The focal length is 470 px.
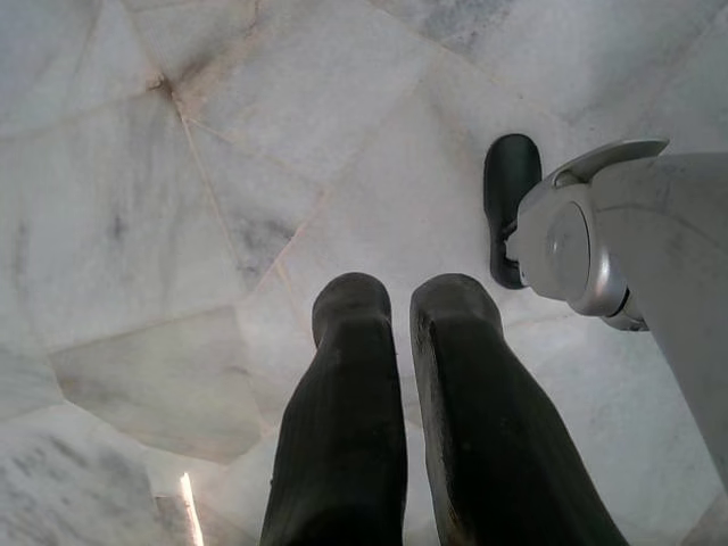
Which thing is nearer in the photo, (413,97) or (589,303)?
(589,303)

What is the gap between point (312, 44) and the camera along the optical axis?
0.58 metres

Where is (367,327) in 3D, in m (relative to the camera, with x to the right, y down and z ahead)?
(0.000, 0.010, 0.083)

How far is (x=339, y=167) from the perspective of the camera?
1.991 ft

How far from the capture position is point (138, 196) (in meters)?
0.63

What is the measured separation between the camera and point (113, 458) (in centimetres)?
72.6

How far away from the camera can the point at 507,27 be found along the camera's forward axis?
54.5cm

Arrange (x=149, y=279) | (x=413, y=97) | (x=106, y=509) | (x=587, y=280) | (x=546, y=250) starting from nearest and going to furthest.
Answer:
(x=587, y=280), (x=546, y=250), (x=413, y=97), (x=149, y=279), (x=106, y=509)

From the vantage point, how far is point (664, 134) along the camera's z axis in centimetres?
54.6

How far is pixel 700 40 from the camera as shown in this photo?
0.53 m

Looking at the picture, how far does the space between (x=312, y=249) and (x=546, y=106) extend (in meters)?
0.34

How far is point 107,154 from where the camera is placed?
61.5cm

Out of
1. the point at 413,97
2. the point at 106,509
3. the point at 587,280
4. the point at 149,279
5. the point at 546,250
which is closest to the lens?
the point at 587,280

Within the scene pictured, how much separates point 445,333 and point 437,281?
28 mm

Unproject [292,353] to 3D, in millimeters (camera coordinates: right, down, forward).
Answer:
(-104, 114, 655)

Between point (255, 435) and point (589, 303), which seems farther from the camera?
point (255, 435)

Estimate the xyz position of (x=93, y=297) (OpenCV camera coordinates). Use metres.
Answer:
(-0.399, 0.036, 0.673)

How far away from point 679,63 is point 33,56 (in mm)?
811

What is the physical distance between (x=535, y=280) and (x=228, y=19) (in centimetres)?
51.6

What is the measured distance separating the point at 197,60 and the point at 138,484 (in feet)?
2.10

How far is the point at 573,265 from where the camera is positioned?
9.84 inches

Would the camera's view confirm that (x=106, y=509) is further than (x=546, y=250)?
Yes

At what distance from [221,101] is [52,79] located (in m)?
0.23
